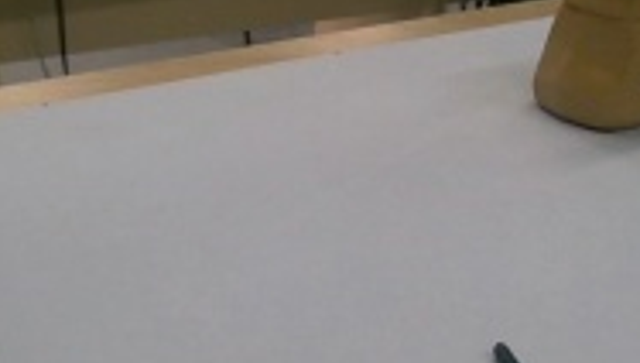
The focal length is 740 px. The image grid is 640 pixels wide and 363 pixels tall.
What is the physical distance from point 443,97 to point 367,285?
0.207m

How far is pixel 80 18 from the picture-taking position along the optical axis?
1.581 m

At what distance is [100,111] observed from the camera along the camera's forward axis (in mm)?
409

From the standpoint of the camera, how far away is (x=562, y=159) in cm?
38.2

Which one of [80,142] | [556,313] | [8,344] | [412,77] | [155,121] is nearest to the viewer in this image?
[8,344]

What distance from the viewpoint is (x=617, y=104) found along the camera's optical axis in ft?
1.325

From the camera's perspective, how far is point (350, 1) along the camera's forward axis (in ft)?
6.350

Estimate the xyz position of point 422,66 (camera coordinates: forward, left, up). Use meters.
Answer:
(0.501, -0.066, 0.074)

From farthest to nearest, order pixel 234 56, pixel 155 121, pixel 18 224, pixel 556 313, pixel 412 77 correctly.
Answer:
1. pixel 234 56
2. pixel 412 77
3. pixel 155 121
4. pixel 18 224
5. pixel 556 313

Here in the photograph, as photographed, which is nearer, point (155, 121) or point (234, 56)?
point (155, 121)

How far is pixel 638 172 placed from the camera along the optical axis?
372mm

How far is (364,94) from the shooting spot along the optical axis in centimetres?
45.3

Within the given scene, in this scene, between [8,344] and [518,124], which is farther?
[518,124]

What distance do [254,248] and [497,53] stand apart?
305 millimetres

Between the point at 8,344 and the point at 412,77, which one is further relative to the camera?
the point at 412,77

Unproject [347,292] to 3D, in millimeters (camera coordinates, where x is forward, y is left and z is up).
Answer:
(268, -10, -41)

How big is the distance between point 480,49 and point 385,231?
27.3cm

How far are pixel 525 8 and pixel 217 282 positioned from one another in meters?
0.550

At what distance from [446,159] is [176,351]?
0.627ft

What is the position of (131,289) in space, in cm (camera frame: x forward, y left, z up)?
(26.2, 6.8, -3.9)

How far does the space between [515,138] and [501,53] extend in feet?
0.484

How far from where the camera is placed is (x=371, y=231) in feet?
1.010

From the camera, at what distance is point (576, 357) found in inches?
9.53
